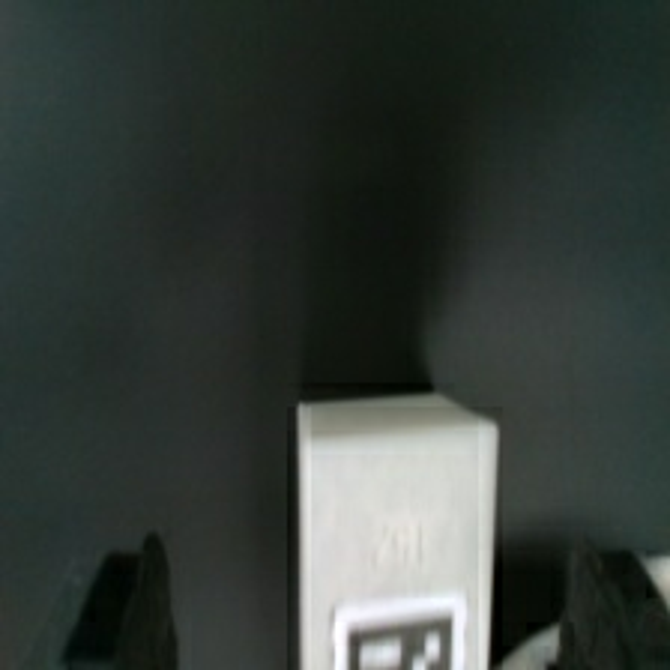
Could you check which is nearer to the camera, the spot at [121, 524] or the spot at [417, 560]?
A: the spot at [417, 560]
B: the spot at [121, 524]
A
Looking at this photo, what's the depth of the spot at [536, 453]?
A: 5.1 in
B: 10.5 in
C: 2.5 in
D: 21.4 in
A
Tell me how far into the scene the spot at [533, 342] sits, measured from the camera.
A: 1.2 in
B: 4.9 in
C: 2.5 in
B
